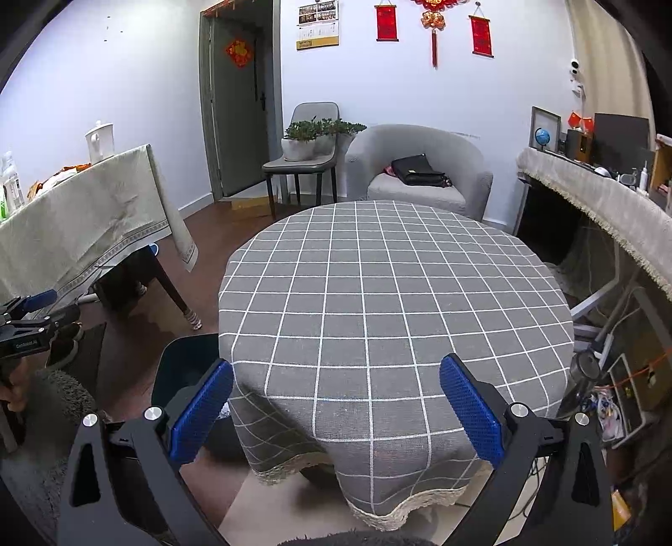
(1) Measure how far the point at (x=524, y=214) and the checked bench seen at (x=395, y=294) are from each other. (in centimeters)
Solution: 150.0 cm
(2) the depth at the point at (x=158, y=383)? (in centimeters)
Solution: 43.9 cm
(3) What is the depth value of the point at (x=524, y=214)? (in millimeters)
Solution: 1221 mm
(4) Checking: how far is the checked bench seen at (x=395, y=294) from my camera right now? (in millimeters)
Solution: 282 mm
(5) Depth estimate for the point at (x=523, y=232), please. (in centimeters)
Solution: 128.3 cm
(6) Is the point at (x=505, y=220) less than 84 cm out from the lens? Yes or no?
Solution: no
